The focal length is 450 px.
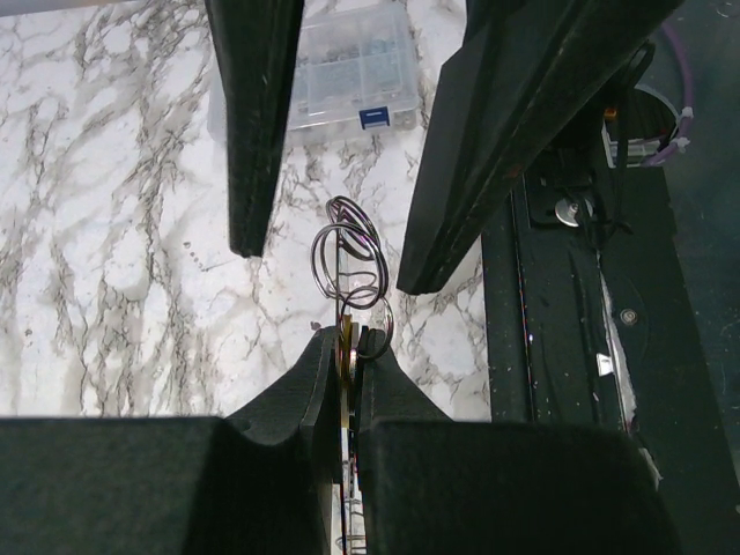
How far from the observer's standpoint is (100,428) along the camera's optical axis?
0.109 ft

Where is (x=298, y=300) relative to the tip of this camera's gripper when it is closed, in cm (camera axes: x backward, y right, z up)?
(-24.2, -5.8, 0.4)

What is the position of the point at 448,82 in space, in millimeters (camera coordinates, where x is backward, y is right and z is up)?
(-107, 18, 48)

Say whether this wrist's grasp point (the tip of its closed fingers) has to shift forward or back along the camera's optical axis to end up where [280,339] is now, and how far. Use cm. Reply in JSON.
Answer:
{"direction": "forward", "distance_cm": 23.1}

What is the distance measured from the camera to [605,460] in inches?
1.23

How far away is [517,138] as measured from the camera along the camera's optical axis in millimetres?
81

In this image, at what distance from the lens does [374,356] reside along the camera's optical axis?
0.11 metres

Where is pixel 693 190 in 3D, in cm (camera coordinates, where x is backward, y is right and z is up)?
(-37.8, 27.0, 7.8)

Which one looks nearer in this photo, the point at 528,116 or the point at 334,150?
the point at 528,116

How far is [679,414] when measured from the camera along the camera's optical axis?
12.37 inches

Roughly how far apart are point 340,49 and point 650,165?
1.040ft

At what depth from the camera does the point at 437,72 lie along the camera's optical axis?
47.0cm

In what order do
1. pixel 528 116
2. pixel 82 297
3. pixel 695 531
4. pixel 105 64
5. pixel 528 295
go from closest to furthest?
pixel 528 116 < pixel 695 531 < pixel 528 295 < pixel 82 297 < pixel 105 64

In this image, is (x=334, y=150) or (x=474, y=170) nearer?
(x=474, y=170)

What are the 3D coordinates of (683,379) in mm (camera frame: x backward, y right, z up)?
(-322, 223, -70)

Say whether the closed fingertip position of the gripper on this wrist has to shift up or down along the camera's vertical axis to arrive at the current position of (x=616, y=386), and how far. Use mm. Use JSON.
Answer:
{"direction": "down", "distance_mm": 57}

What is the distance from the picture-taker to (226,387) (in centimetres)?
37.0

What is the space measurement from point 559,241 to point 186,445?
38.9cm

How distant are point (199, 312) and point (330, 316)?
0.12 metres

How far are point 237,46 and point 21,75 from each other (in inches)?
27.26

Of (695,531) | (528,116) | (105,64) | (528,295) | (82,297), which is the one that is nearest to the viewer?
(528,116)

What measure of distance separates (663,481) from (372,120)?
1.190 ft

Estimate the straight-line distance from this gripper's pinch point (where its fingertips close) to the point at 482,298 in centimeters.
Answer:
24.0

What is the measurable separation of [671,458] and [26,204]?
0.64 metres

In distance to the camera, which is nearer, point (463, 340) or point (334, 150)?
point (463, 340)

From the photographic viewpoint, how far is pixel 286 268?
40.5cm

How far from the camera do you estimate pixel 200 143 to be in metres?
0.48
